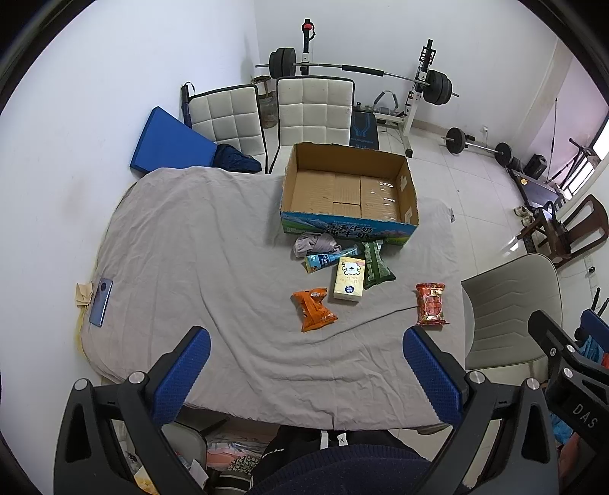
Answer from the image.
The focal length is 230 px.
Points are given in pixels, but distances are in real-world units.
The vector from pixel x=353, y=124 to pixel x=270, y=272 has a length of 166.7 centimeters.
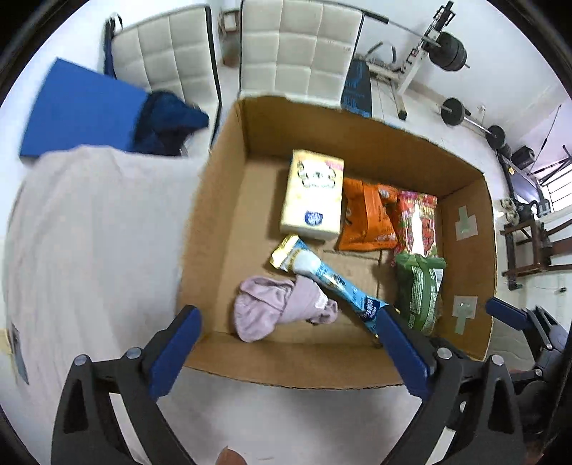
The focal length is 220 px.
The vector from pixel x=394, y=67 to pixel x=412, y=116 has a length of 47.2 centimeters.
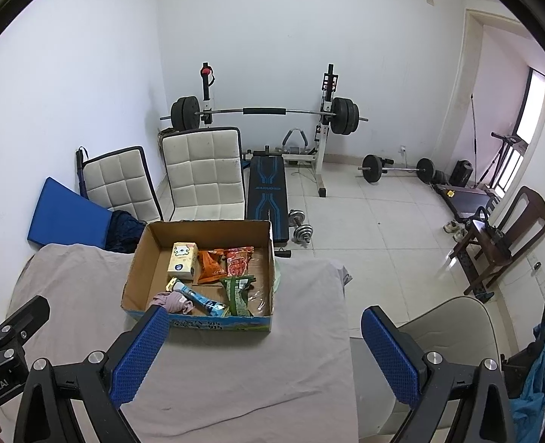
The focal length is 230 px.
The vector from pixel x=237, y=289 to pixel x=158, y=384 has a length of 29.1 centimeters.
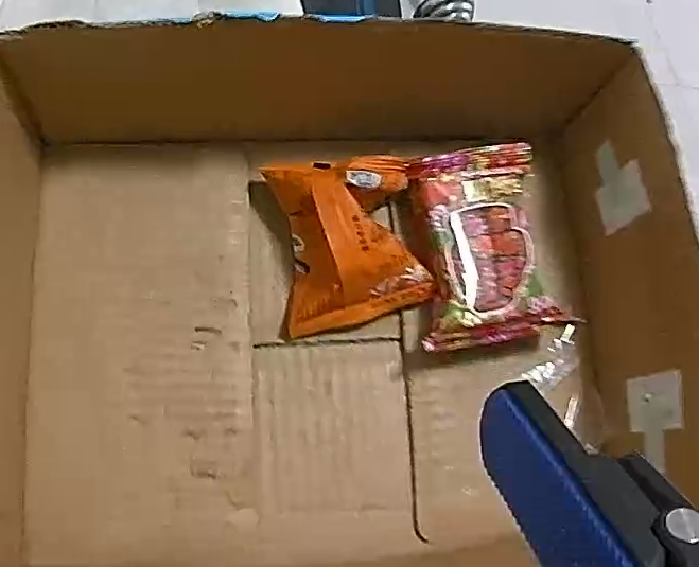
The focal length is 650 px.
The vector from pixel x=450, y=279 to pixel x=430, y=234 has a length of 2.7 centimeters.
